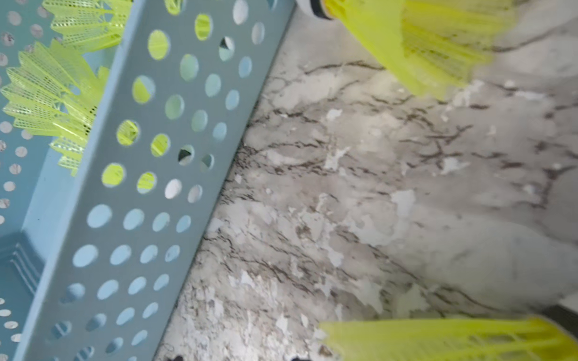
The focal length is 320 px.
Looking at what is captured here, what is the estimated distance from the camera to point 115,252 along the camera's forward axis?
110 millimetres

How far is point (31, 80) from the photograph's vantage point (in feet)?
0.570

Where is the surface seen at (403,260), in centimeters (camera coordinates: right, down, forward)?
(4.2, 2.9, 13.0)

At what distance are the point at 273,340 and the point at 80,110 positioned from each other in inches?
6.61

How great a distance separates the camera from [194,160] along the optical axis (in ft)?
0.442

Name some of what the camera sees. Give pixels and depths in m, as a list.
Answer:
- storage box (114, 213): 0.104 m

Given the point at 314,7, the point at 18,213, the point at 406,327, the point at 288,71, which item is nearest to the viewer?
the point at 406,327

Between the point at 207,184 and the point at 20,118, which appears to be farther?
the point at 20,118

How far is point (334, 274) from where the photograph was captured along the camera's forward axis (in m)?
0.139

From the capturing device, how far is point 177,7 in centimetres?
10.3

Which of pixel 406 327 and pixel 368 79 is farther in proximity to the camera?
pixel 368 79

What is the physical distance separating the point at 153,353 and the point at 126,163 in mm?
113

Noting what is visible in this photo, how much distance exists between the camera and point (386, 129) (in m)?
0.142

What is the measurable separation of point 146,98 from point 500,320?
0.441 feet

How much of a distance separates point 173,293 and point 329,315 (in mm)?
80

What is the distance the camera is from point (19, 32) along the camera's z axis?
0.204 meters

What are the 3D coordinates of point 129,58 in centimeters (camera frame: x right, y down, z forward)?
(-4.8, -3.5, 9.1)

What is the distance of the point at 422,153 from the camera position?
13.5cm
